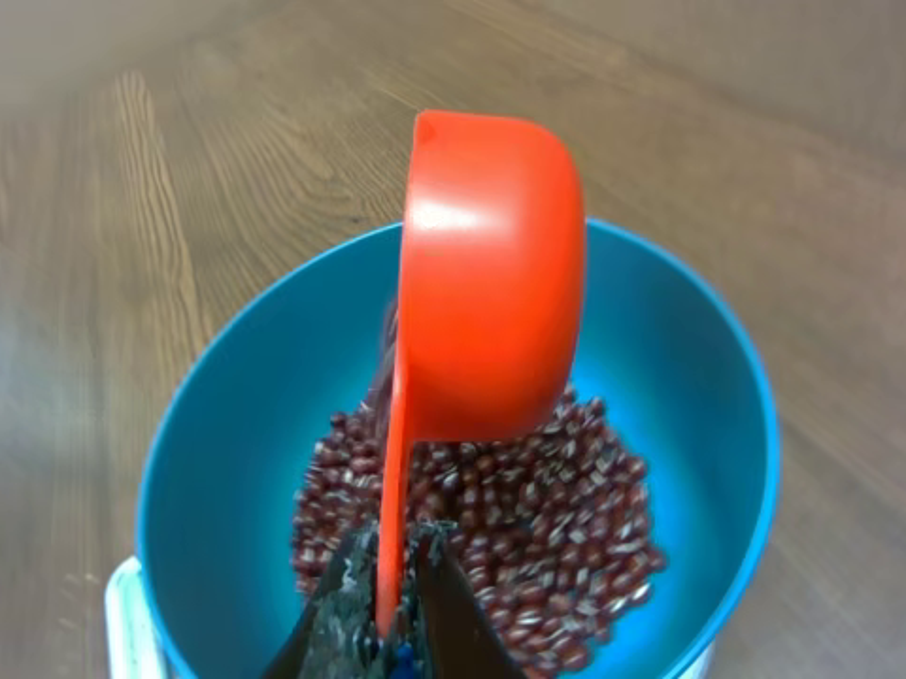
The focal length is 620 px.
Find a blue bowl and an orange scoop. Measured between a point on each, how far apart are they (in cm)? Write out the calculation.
Blue bowl: pixel (667, 357), depth ≈ 18.5 cm
Orange scoop: pixel (495, 215), depth ≈ 9.8 cm
Gap across the image ≈ 6.9 cm
Depth gap = 18.5 - 9.8 = 8.7 cm
Distance = √(gap across the image² + depth gap²) = √(6.9² + 8.7²) = 11.1 cm
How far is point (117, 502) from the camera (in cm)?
30.6
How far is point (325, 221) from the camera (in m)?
0.43
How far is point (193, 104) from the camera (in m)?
0.65
